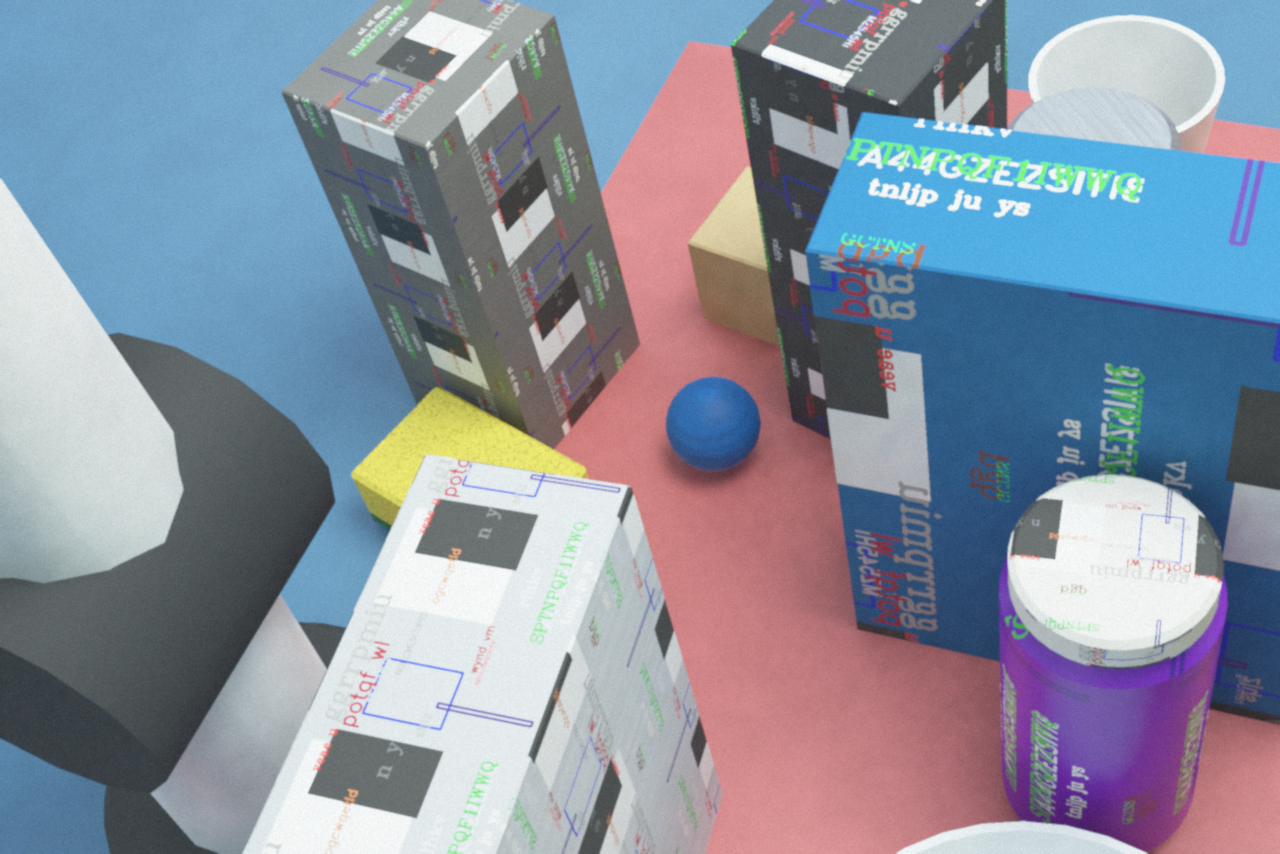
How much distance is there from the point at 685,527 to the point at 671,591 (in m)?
0.031

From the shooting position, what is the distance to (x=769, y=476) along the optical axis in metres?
0.729

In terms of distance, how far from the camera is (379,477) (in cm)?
71.9

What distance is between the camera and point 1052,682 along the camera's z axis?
516 millimetres

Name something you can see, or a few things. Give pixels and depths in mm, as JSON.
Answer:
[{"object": "ball", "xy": [713, 424], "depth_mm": 706}, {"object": "jar", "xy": [1108, 657], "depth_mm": 496}]

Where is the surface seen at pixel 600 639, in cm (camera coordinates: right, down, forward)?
(-1.1, 5.9, 48.2)

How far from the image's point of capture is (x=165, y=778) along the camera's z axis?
0.511 meters

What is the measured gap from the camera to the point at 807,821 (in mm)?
631

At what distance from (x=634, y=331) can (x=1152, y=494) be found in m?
0.307

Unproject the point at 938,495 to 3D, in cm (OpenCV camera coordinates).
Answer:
(10.1, 2.3, 58.4)

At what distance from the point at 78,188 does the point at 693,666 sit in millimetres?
459

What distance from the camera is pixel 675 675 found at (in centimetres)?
56.0

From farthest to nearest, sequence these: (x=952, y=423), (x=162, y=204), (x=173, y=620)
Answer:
(x=162, y=204), (x=952, y=423), (x=173, y=620)

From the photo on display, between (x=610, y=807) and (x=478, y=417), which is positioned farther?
(x=478, y=417)

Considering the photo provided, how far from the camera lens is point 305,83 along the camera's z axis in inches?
25.13

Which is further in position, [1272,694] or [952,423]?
[1272,694]

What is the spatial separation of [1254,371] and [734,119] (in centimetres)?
42.8

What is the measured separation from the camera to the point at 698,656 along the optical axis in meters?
0.681
